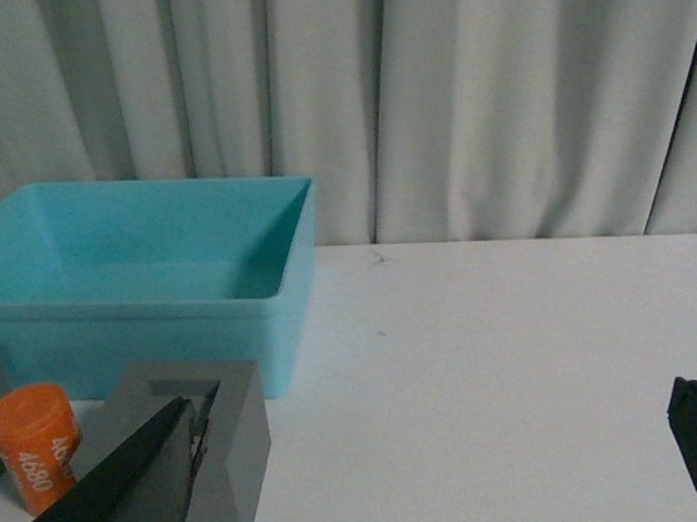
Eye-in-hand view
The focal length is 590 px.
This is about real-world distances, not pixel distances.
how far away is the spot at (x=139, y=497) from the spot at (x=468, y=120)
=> Approximately 58.7 cm.
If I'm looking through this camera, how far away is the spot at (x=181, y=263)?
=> About 68.0 cm from the camera.
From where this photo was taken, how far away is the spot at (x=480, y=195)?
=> I'd say 68.3 cm.
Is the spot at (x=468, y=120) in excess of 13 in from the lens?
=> yes
